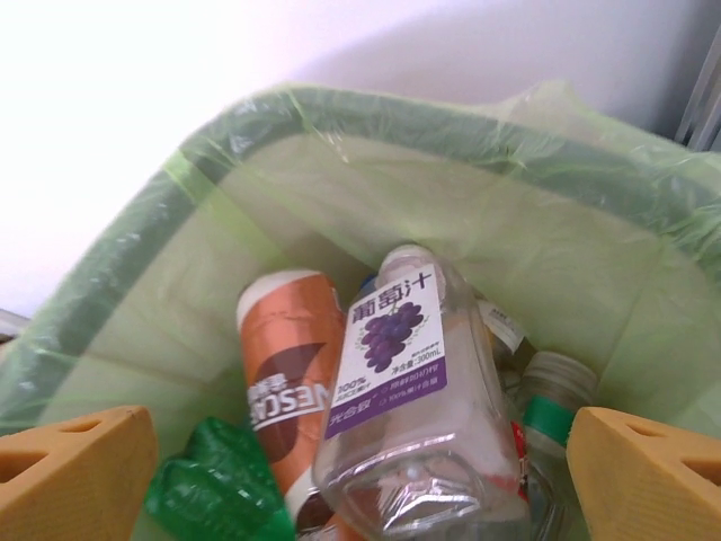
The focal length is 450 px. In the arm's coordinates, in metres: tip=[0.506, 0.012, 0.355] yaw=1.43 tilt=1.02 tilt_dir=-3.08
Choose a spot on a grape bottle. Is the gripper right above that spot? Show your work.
Grape bottle: pixel (394, 384)
Going straight down, the gripper lands at: (419, 459)
Error right in the picture ≈ -0.010 m
Error up in the picture ≈ 0.027 m
Picture right, in the arm's axes = (cos(yaw), sin(yaw)) = (cos(1.43), sin(1.43)) = (0.140, 0.990)
Picture up, in the arm's axes = (-sin(yaw), cos(yaw)) = (-0.990, 0.140)
Move = error right · picture right + error up · picture up = -0.010 · (0.140, 0.990) + 0.027 · (-0.990, 0.140) = (-0.028, -0.006) m
New position = tip + move = (0.506, 0.012) + (-0.028, -0.006) = (0.478, 0.006) m
Length of the move = √((-0.028)² + (-0.006)²) = 0.029 m
Lined up (within 0.02 m)? 0.029 ≥ 0.02, so no
